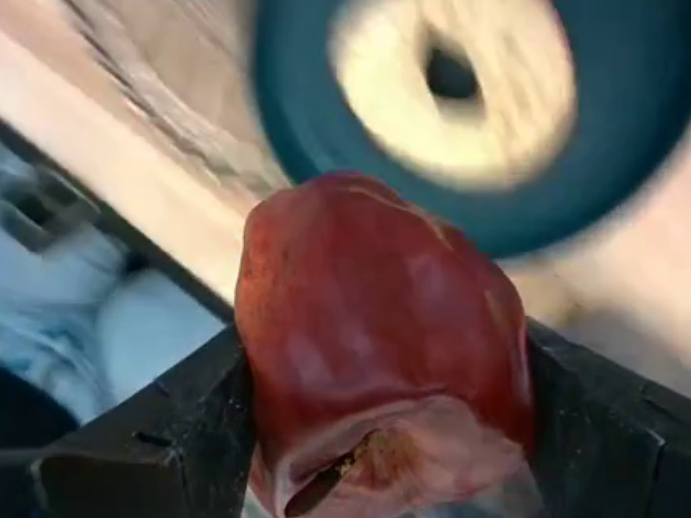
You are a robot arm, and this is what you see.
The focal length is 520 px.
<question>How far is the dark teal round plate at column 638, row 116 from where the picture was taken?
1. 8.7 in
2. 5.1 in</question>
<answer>1.</answer>
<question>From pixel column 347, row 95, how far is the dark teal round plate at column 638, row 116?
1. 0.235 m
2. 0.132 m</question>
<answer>2.</answer>
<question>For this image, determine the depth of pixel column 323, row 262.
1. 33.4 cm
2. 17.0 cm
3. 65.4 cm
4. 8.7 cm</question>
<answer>4.</answer>
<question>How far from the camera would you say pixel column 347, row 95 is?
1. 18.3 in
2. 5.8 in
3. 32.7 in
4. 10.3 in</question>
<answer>4.</answer>
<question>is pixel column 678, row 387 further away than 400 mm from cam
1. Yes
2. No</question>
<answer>2.</answer>
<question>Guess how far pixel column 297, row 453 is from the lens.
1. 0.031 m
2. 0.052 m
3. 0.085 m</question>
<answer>3.</answer>
